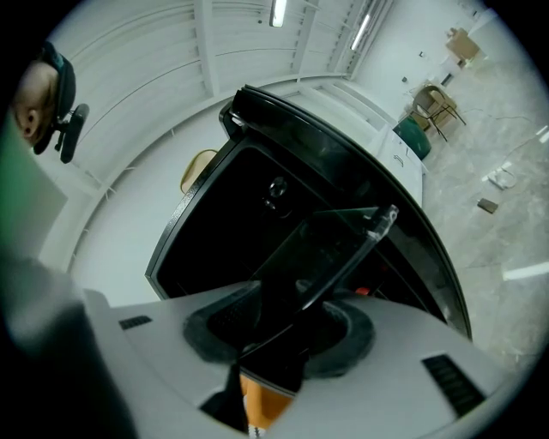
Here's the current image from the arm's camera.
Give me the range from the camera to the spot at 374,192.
The spot at 374,192 sits 119 mm from the camera.
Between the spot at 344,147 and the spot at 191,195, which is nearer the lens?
For the spot at 191,195 versus the spot at 344,147, closer to the camera is the spot at 344,147.
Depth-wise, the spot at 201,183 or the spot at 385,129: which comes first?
The nearer to the camera, of the spot at 201,183 and the spot at 385,129, is the spot at 201,183.
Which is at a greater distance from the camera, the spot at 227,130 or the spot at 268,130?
Checking the spot at 227,130 against the spot at 268,130, the farther from the camera turns out to be the spot at 227,130.
